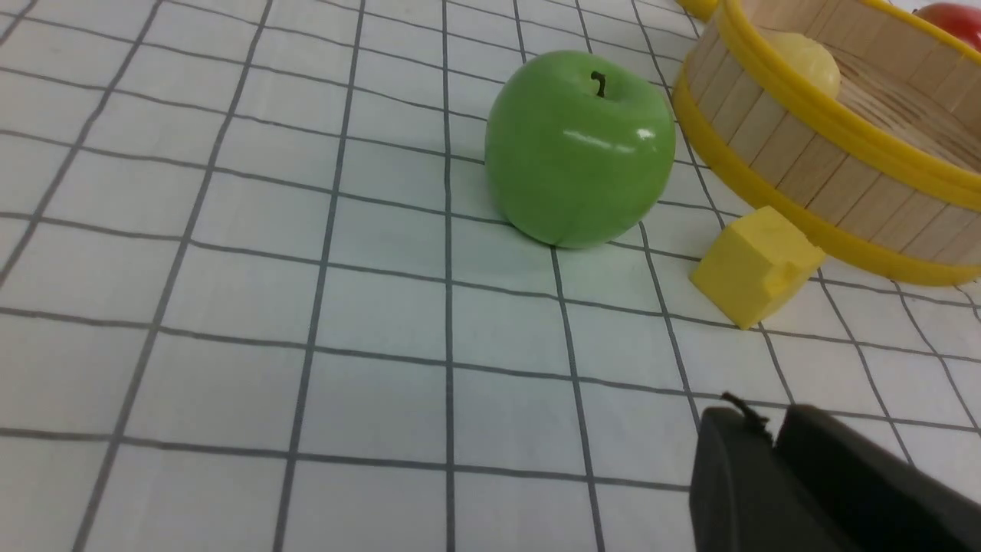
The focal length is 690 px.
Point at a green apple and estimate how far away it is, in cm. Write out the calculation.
Pixel: (580, 125)
Edge pixels: (533, 237), (618, 66)
Apparent size = √((618 - 533)² + (237 - 66)²) = 191 px
Actual size ≈ 7.8 cm
Distance = focal length · actual size / apparent size = 690 · 7.8 / 191 = 28.2 cm
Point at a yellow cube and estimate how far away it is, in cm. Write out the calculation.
Pixel: (757, 265)
Edge pixels: (717, 306), (793, 225)
Apparent size = √((793 - 717)² + (306 - 225)²) = 111 px
Actual size ≈ 4.8 cm
Distance = focal length · actual size / apparent size = 690 · 4.8 / 111 = 29.8 cm
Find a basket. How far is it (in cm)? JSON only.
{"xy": [860, 162], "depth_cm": 33.0}
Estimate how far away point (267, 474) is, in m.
0.200
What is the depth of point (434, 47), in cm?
39.2
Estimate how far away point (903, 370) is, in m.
0.317
